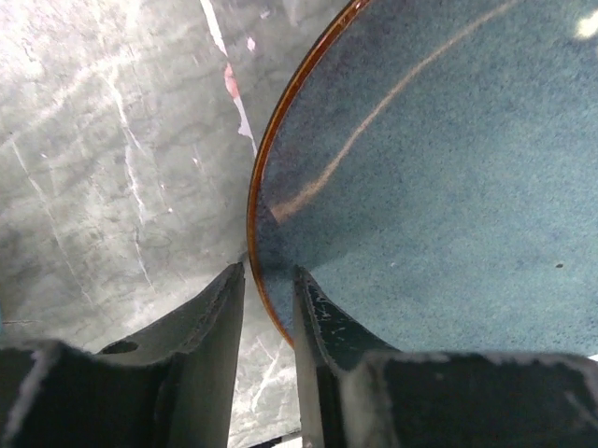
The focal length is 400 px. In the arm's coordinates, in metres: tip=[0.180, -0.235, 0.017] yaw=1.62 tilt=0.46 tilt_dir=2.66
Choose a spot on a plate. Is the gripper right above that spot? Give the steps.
Plate: pixel (468, 187)
Going straight down, the gripper lands at: (266, 270)
Error right in the image ≈ 0.071 m
Error up in the image ≈ 0.033 m
Image right, in the arm's axes = (cos(yaw), sin(yaw)) = (cos(1.62), sin(1.62)) = (-0.049, 0.999)
Image up, in the arm's axes = (-sin(yaw), cos(yaw)) = (-0.999, -0.049)
Move = error right * image right + error up * image up = 0.071 * (-0.049, 0.999) + 0.033 * (-0.999, -0.049) = (-0.036, 0.069) m
Target = tip + move = (0.180, -0.235) + (-0.036, 0.069) = (0.144, -0.166) m
Distance to move = sqrt((-0.036)^2 + 0.069^2) = 0.078 m
Lined up (within 0.02 m)? 0.078 >= 0.02, so no
